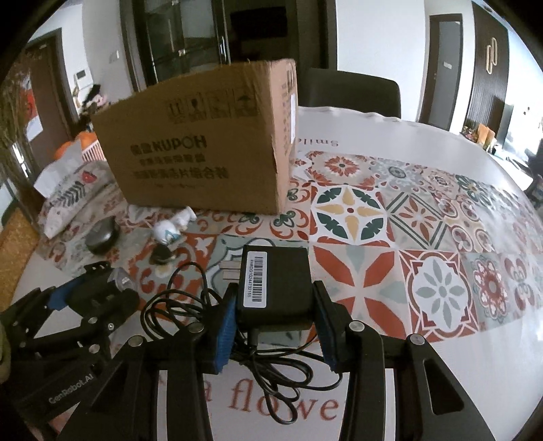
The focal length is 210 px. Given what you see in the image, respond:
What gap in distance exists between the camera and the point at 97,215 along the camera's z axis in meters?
0.26

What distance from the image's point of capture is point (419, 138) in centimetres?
37.9

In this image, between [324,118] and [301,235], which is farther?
[324,118]

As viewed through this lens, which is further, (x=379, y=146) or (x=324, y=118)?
(x=324, y=118)

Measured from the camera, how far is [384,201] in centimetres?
23.2

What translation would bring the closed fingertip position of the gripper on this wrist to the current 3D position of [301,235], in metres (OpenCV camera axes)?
(0.025, -0.035, 0.076)

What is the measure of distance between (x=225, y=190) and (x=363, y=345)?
183mm

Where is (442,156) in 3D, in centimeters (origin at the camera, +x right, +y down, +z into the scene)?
(36.2, -16.6, 32.1)

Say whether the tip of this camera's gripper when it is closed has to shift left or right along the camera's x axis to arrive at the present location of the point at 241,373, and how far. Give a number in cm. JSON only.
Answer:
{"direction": "left", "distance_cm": 2.5}

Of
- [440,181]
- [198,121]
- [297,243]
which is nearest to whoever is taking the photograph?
[198,121]

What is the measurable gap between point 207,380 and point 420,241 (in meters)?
0.24

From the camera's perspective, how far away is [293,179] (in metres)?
0.27

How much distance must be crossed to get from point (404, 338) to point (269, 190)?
0.579 feet

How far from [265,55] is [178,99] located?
2813mm

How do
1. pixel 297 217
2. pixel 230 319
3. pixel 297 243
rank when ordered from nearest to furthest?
pixel 230 319 < pixel 297 243 < pixel 297 217

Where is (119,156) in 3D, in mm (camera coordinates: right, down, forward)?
(-186, -93, 188)

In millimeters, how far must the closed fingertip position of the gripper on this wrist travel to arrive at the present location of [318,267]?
63

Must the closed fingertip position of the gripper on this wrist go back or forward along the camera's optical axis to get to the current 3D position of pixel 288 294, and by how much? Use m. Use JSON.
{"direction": "back", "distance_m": 0.022}

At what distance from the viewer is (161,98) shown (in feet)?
0.43

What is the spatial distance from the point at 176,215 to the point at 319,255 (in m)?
0.15

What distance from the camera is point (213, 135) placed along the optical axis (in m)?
0.16

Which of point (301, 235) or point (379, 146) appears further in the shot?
point (379, 146)

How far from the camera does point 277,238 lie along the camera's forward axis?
20.5cm

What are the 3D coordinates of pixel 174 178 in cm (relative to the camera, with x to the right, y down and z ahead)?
(-10.8, -5.9, 20.3)

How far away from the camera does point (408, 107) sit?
1038mm

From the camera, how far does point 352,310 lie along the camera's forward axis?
151 millimetres

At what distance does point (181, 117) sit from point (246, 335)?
17.3 centimetres
